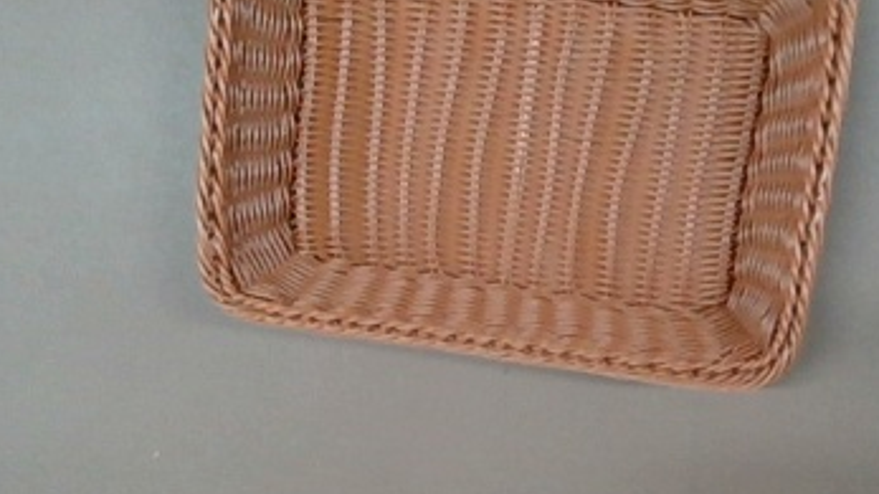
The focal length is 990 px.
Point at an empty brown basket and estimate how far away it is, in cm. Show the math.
Pixel: (244, 155)
Opposite edges: (207, 83), (834, 172)
Span in the image = sqrt((834 - 207)^2 + (172 - 83)^2) = 633 px
Actual span ≈ 34.5 cm
Depth = focal length * actual span / span in the image = 990 * 34.5 / 633 = 54.0 cm
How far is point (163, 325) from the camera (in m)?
0.625
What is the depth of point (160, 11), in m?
0.587
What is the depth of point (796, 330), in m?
0.547
